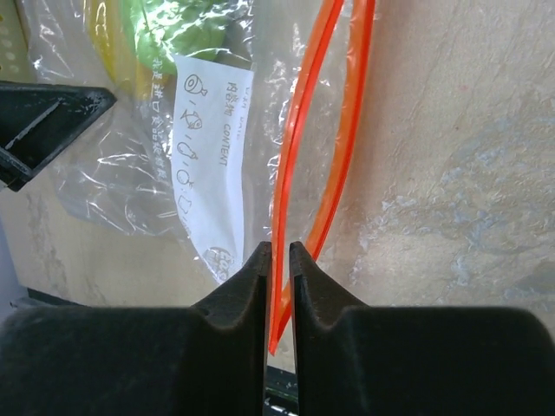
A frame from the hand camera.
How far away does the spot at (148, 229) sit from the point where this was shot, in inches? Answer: 13.7
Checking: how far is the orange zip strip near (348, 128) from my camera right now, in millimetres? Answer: 193
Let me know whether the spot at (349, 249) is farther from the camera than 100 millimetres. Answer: Yep.
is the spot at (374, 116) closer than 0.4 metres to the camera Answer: Yep.
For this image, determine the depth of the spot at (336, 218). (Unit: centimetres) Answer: 21.7
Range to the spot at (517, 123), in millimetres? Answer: 152
